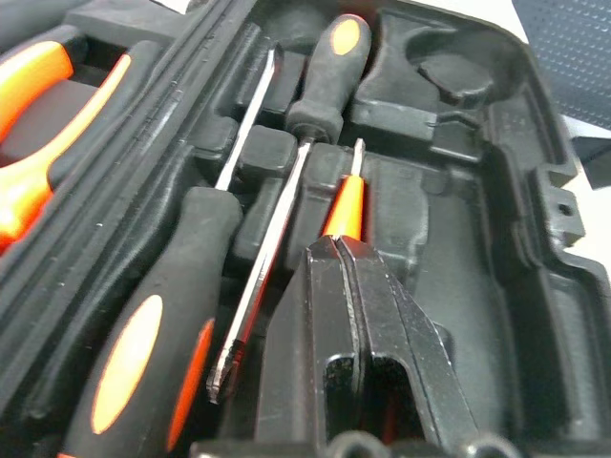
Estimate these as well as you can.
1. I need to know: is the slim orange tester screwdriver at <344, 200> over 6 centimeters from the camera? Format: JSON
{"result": true}
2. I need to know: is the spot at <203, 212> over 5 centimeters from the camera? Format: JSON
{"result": true}
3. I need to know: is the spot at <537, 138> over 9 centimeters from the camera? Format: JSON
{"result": true}
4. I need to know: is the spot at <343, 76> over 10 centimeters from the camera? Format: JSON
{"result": true}
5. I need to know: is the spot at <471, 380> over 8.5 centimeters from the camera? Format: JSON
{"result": true}
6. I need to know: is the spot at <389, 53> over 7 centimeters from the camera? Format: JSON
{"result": true}
